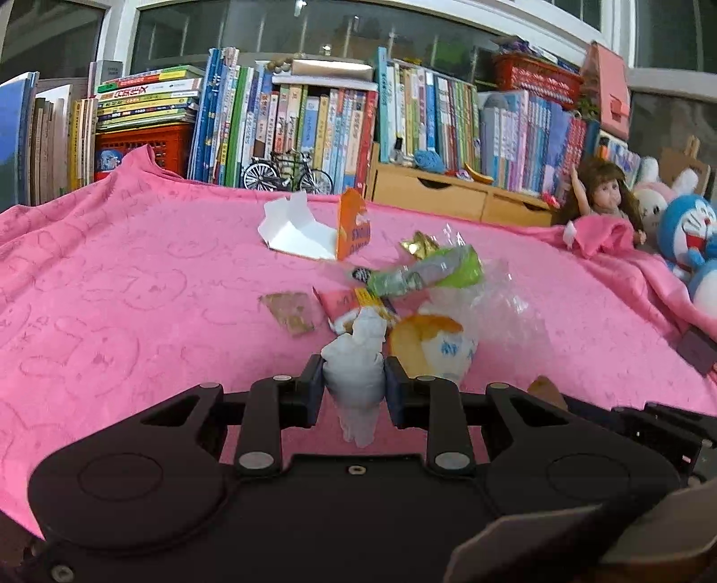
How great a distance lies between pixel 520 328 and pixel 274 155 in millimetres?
534

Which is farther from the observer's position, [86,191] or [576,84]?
[576,84]

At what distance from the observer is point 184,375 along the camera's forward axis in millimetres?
195

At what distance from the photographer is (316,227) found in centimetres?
44.1

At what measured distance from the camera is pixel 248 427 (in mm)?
70

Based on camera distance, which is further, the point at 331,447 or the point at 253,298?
the point at 253,298

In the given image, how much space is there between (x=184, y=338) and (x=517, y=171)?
0.691m

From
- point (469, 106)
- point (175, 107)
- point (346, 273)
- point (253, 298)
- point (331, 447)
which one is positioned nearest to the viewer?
point (331, 447)

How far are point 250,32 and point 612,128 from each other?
3.194ft

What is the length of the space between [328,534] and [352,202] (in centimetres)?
35.8

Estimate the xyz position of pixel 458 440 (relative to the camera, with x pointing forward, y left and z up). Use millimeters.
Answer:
(66, -23, -34)

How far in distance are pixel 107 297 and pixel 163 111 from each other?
0.443m

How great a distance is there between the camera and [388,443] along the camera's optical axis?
17.8cm

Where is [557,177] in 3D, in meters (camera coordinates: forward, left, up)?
(0.659, -0.476, 0.250)

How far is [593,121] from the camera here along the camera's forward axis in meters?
0.572

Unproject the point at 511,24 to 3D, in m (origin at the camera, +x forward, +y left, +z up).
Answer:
(0.604, -0.407, 0.675)

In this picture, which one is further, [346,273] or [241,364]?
[346,273]

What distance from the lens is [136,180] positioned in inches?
18.84

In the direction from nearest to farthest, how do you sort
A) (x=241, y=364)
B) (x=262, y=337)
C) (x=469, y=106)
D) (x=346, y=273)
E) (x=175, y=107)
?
(x=241, y=364)
(x=262, y=337)
(x=346, y=273)
(x=175, y=107)
(x=469, y=106)

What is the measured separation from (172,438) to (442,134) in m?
0.721

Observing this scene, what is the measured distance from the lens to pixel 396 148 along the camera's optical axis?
25.22 inches

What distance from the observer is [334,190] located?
0.652 meters

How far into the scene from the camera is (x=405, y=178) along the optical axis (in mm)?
628
